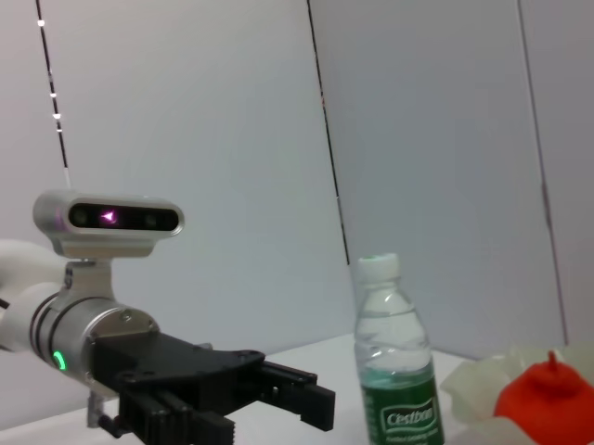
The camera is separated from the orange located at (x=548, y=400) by 0.426 meters.
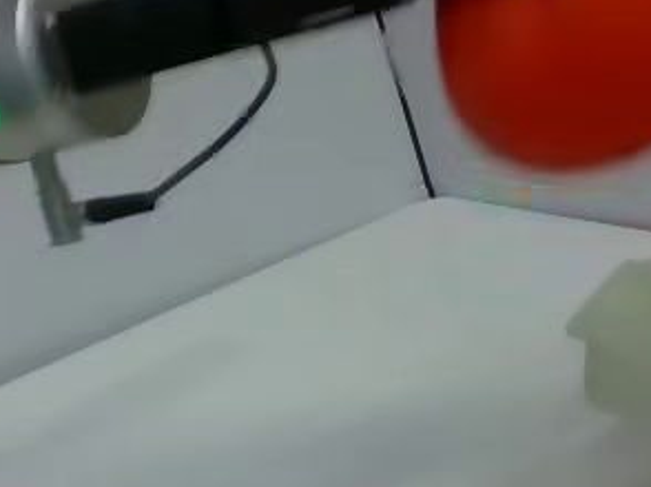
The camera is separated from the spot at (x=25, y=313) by 0.875 meters.
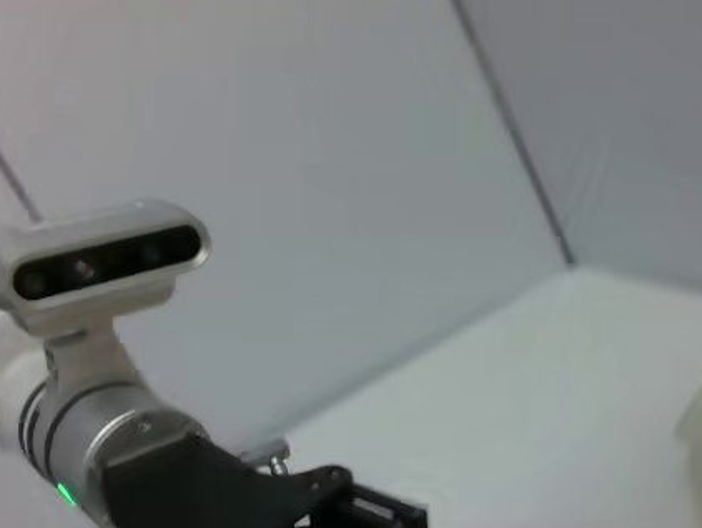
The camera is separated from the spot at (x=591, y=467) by 0.610 meters.
